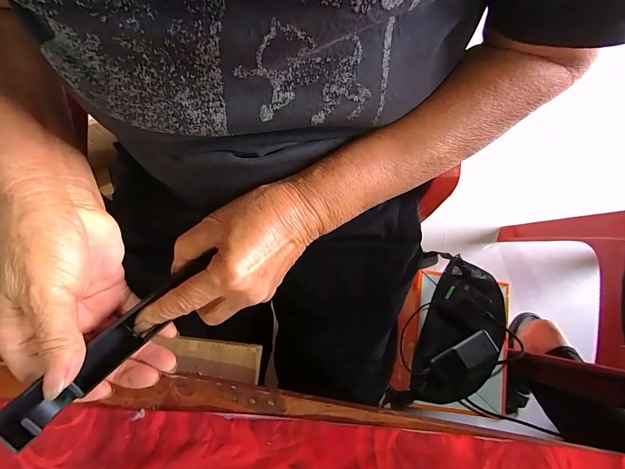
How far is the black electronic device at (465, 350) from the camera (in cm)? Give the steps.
Edge pixels: (431, 364), (487, 331)
Real size ≈ 12.4 cm
Size in the image = √((487 - 431)² + (364 - 331)²) = 65 px
Focal length ≈ 310 px
Depth = focal length × real size / size in the image = 310 × 12.4 / 65 = 59.1 cm
